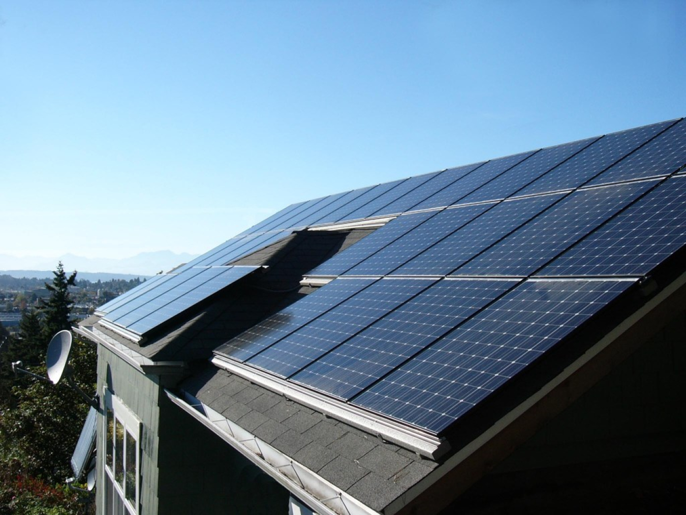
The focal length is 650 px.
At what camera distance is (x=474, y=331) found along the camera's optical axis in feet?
19.7

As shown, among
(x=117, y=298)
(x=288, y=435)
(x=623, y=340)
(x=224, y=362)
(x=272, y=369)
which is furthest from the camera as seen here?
(x=117, y=298)

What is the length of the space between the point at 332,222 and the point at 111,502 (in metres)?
8.02

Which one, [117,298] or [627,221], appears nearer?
[627,221]

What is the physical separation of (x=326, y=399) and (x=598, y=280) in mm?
2717

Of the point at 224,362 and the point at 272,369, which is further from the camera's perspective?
the point at 224,362

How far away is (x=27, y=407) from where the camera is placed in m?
30.4

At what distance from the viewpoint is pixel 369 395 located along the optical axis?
5.75 meters

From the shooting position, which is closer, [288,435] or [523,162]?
[288,435]

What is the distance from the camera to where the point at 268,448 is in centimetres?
624

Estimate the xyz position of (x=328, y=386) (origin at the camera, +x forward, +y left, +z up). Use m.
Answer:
(6.44, 0.15, -1.27)

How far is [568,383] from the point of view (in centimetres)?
499

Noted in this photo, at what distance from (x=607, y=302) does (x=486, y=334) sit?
3.54 feet

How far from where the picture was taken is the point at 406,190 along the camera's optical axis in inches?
617

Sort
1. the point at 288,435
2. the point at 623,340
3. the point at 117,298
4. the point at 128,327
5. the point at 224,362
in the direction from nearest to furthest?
the point at 623,340 → the point at 288,435 → the point at 224,362 → the point at 128,327 → the point at 117,298

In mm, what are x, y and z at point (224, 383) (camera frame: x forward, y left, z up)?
(8539, 1549, -1645)

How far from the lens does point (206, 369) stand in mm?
9500

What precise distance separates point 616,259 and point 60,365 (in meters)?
14.3

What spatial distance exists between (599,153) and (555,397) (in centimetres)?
664

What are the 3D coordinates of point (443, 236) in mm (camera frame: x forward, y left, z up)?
(9875, -1515, 322)

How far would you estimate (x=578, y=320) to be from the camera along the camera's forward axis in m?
5.19

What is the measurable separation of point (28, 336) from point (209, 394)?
72271mm

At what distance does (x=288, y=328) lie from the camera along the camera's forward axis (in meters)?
9.03
